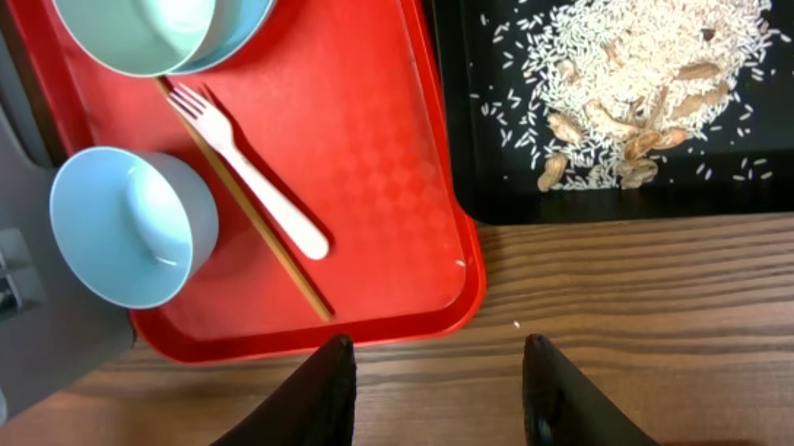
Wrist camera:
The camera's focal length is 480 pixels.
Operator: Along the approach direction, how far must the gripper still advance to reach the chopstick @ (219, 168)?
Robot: approximately 24.9 cm
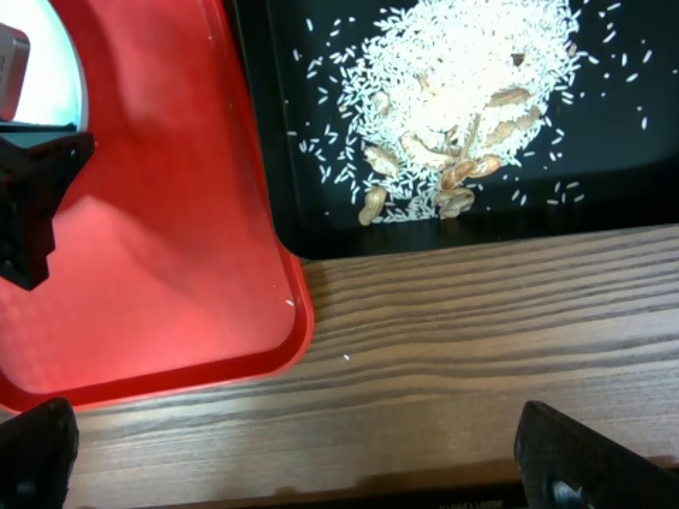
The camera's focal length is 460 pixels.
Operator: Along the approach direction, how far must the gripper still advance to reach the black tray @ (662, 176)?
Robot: approximately 18.9 cm
